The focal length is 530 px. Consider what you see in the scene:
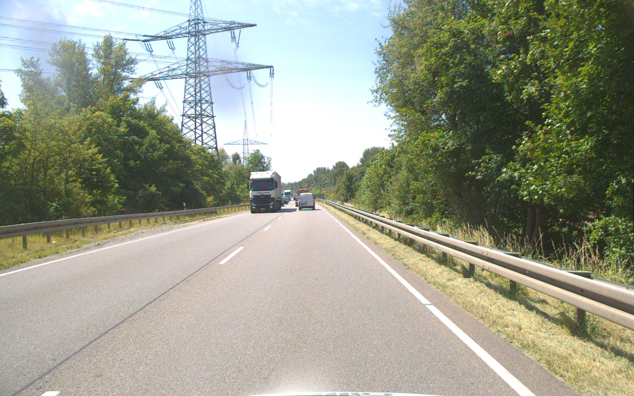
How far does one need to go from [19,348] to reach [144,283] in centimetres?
394

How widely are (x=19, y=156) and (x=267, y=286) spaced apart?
82.8 ft

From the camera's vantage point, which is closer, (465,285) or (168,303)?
(168,303)

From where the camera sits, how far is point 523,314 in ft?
21.5

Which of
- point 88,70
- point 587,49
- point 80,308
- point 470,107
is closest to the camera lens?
point 80,308

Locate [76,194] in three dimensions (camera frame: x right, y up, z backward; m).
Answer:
(-14.22, 0.00, -30.84)

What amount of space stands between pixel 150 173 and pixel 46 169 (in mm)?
18314

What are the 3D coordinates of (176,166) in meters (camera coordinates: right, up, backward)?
(-14.41, 2.66, -52.77)

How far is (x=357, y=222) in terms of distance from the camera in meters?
27.9

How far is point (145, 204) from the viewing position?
46.0 meters

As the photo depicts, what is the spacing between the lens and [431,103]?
65.5ft

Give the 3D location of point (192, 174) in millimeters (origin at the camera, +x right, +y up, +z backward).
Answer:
(-14955, 2207, -61293)

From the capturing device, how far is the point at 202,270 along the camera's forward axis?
10923 millimetres

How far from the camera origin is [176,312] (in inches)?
274

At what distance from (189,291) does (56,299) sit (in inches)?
74.9

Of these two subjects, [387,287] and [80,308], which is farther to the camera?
[387,287]

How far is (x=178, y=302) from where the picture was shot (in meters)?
7.63

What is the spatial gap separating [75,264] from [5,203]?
16296 mm

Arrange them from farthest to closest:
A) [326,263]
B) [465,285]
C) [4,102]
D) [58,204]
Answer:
1. [58,204]
2. [4,102]
3. [326,263]
4. [465,285]

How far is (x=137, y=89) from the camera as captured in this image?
56134 millimetres

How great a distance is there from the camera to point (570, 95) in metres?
10.4

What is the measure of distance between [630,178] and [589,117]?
1824 mm

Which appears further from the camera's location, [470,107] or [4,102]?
[4,102]
